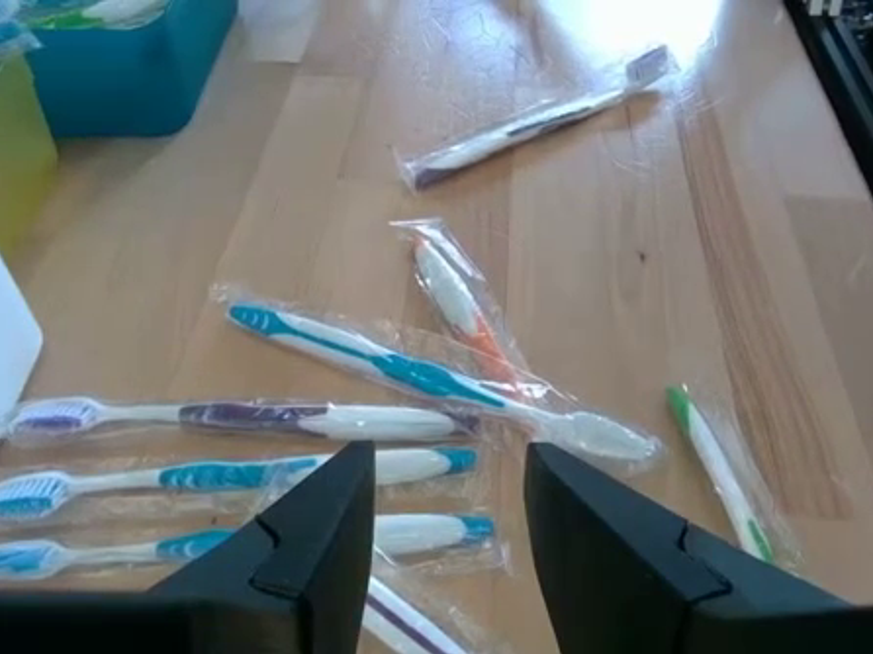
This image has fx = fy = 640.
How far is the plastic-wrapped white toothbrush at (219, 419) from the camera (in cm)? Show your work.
Real span ≈ 18.9 cm
Endpoints: (2, 421), (474, 418)
Span in the image = √((474 − 2)² + (421 − 418)²) = 472 px
Distance = focal length × real span ÷ span in the image = 640 × 18.9 ÷ 472 = 25.6 cm
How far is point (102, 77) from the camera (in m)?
0.345
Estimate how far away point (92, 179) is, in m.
0.355
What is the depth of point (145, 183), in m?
0.352
